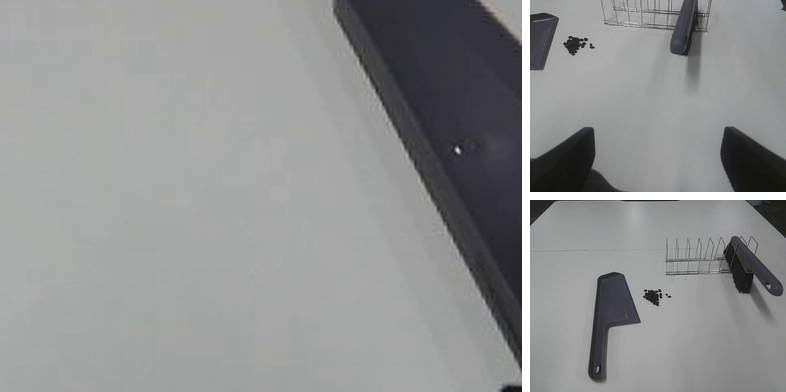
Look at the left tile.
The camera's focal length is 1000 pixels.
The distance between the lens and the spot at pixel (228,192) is 457 millimeters.
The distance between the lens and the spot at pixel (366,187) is 466 millimeters.
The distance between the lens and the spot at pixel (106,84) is 493 millimeters.
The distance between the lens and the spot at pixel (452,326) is 423 millimeters.
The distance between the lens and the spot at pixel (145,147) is 470 millimeters.
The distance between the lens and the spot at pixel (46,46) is 507 millimeters.
